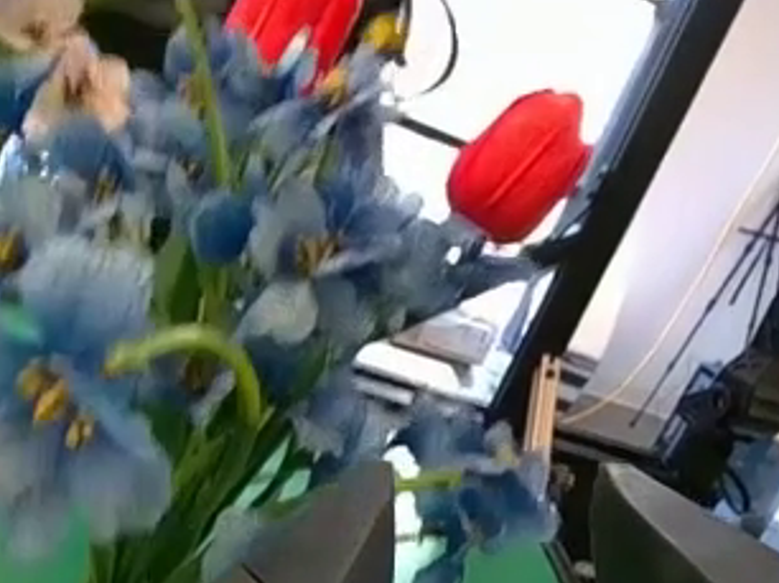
Can you estimate how wide the red tulip located at (520, 166) actually is (inches)? Number only.
=> 1.0
how long is the red tulip located at (520, 166) actually, not in the image
(in inches) Number only.
=> 1.7
